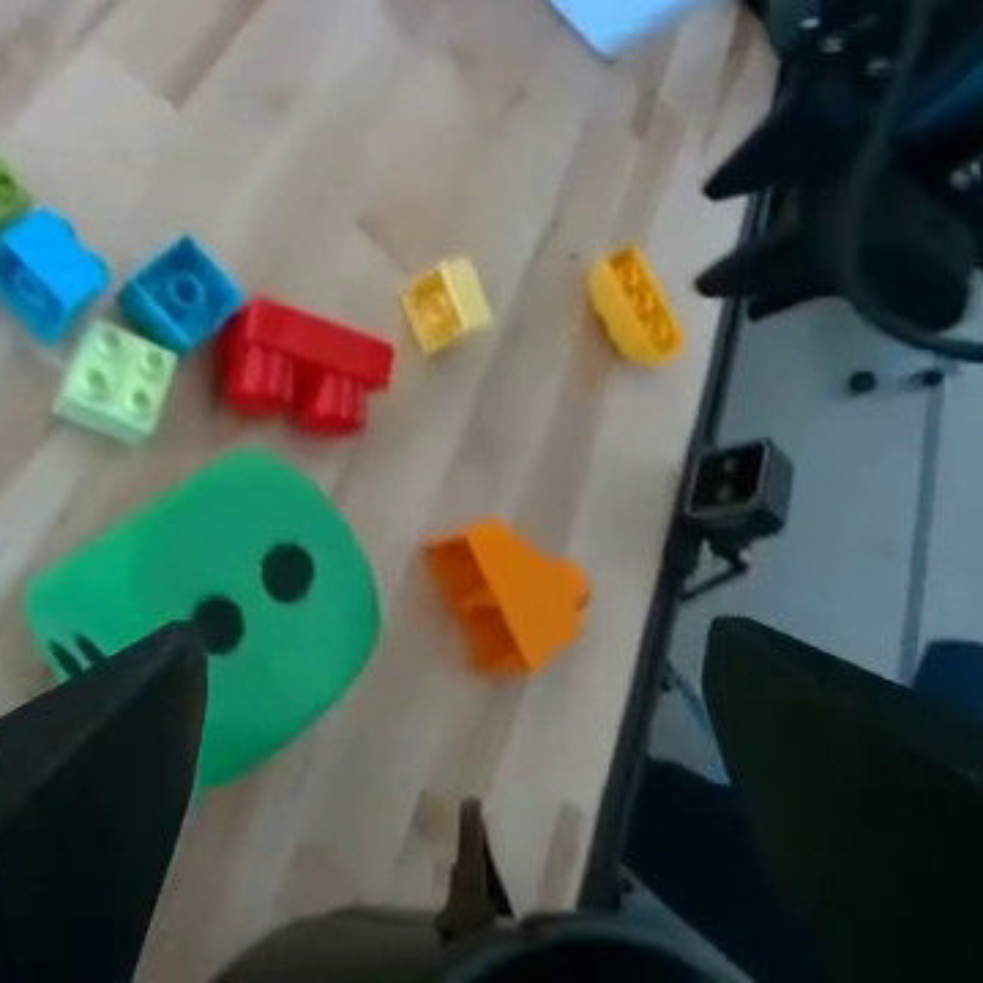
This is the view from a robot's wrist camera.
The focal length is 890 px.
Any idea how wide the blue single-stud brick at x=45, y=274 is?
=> around 3.4 centimeters
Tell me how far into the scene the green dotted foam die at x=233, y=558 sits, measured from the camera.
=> around 24.9 centimeters
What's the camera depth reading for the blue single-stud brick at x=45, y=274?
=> around 28.5 centimeters
